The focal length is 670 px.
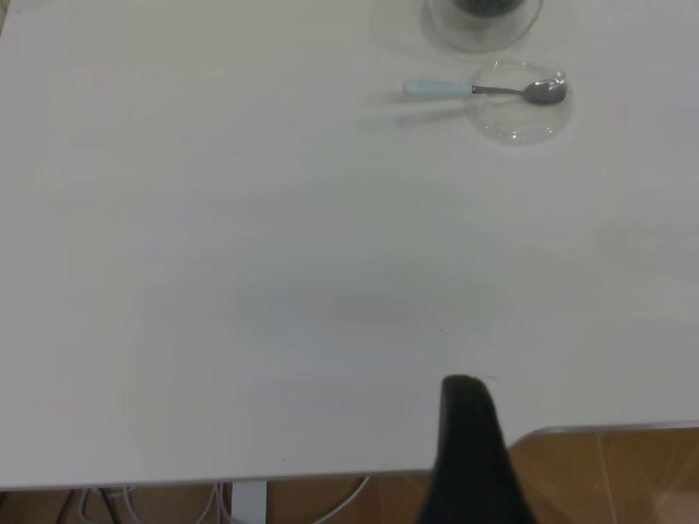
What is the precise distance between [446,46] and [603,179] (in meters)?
0.185

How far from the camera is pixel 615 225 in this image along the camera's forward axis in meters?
0.526

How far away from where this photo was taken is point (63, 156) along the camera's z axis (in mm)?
563

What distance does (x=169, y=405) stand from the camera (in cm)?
47.5

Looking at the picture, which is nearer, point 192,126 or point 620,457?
point 192,126

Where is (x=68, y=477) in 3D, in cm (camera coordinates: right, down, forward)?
(-19.5, 14.0, 45.5)

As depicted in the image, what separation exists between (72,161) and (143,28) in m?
0.149

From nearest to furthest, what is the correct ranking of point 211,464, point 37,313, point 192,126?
point 211,464 → point 37,313 → point 192,126

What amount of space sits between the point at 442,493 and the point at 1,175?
56.7 cm

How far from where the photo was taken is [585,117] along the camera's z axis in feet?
1.865

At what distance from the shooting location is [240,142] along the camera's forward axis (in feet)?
1.859

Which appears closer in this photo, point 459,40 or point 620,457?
point 459,40

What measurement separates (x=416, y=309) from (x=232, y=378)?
0.473ft

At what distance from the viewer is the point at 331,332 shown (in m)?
0.495

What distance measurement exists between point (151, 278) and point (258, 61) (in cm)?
22.3

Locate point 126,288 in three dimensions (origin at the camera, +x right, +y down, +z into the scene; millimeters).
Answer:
(-176, 15, 512)

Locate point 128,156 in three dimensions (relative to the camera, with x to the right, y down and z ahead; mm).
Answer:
(-191, -95, 562)

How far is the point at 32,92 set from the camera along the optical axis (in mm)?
592

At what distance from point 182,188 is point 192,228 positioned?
0.129 ft

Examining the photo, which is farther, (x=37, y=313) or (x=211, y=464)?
(x=37, y=313)

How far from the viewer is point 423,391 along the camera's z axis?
0.116 m

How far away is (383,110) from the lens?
577mm

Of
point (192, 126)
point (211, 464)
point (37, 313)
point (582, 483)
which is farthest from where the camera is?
point (582, 483)
